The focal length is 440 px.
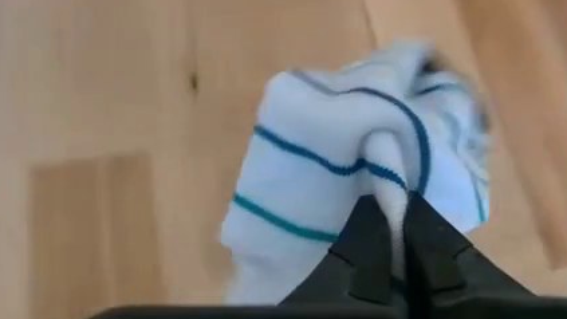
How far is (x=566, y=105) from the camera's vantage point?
0.169 meters

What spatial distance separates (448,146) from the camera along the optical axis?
0.370 feet

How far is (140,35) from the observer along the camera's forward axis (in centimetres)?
16.4

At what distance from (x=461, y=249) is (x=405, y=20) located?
12.9cm

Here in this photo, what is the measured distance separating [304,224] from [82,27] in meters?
0.111

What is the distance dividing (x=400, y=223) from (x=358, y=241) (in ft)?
0.043

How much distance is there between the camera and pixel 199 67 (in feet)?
0.531

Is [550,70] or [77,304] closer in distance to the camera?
[77,304]

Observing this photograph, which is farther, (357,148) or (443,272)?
(357,148)

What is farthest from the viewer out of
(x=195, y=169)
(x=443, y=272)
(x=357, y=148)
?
(x=195, y=169)

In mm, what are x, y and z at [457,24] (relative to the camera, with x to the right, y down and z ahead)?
(75, -58, 178)

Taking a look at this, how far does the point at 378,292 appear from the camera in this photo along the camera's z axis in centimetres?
6.2

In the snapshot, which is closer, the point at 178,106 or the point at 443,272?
the point at 443,272

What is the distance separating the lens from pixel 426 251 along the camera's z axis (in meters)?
0.073

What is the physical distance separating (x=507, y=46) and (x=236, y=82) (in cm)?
11.7

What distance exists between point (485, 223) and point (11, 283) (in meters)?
0.151

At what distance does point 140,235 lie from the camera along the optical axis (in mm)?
141

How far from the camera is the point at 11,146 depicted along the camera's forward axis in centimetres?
14.7

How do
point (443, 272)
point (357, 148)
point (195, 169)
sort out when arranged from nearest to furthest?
point (443, 272), point (357, 148), point (195, 169)

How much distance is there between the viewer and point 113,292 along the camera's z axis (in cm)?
13.5

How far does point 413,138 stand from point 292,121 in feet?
0.105

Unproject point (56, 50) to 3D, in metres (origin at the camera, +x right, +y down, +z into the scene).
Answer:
(-0.078, -0.038, 0.160)

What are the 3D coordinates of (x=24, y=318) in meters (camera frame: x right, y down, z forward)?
(-0.072, 0.044, 0.132)
